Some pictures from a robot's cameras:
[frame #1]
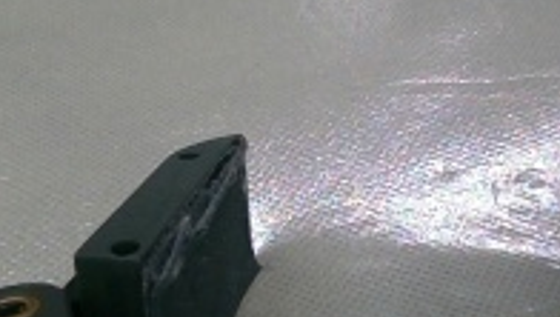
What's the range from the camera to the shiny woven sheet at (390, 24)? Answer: 21.1 centimetres
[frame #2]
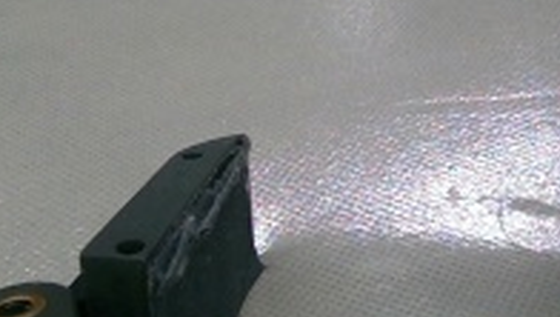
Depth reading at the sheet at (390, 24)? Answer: 18.8 centimetres
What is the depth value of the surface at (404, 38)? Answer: 18.3 centimetres
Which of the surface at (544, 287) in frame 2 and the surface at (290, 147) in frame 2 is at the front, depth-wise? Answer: the surface at (544, 287) in frame 2
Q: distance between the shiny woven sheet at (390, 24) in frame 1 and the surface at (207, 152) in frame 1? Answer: 12.8 centimetres
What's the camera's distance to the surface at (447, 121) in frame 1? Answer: 17.6 centimetres
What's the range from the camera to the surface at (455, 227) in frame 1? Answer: 14.8 centimetres
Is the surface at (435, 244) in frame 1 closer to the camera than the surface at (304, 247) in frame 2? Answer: no
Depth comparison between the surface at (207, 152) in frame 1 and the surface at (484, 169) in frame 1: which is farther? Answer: the surface at (484, 169) in frame 1
